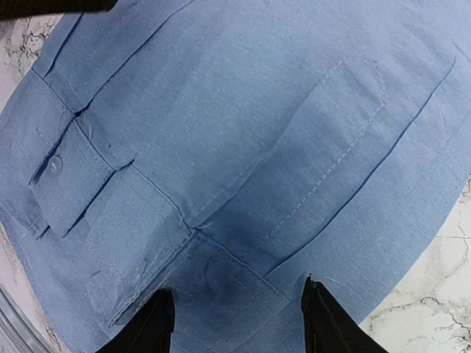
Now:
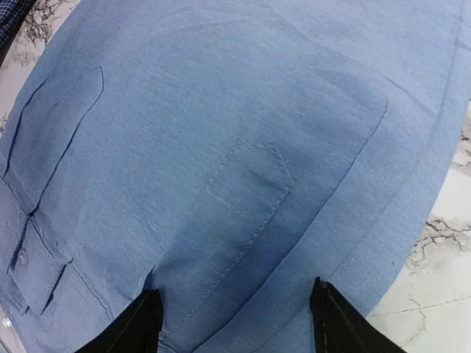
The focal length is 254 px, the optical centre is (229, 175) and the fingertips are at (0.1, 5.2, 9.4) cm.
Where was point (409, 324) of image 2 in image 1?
[456, 252]
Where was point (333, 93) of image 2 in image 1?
[416, 41]
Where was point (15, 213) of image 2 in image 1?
[54, 114]
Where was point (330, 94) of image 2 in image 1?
[414, 41]
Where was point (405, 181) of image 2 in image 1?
[464, 121]
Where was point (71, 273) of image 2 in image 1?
[131, 173]
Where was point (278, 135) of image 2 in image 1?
[379, 58]
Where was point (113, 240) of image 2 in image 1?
[201, 131]
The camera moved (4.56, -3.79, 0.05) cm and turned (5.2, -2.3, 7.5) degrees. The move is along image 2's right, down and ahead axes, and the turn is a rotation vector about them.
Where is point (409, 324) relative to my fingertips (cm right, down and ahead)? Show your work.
Match in image 1: (456, 252)
Lens distortion: too large to triangulate
Depth ≈ 8.5 cm
Right of the camera ≈ 8.6 cm
Down from the camera ≈ 7.1 cm
From the fingertips = (right, down, depth) - fingertips = (8.6, 7.1, 8.5) - (0.1, 5.2, 9.4) = (8.5, 1.9, -0.9) cm
Is that point where the fingertips would close? no
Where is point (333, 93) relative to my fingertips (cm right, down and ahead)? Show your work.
Match in image 1: (416, 41)
Lens distortion: too large to triangulate
Depth ≈ 9.6 cm
Right of the camera ≈ 4.3 cm
Down from the camera ≈ -3.4 cm
From the fingertips = (right, down, depth) - fingertips = (4.3, -3.4, 9.6) - (0.1, 5.2, 9.4) = (4.2, -8.6, 0.2) cm
Is that point where the fingertips would close? no
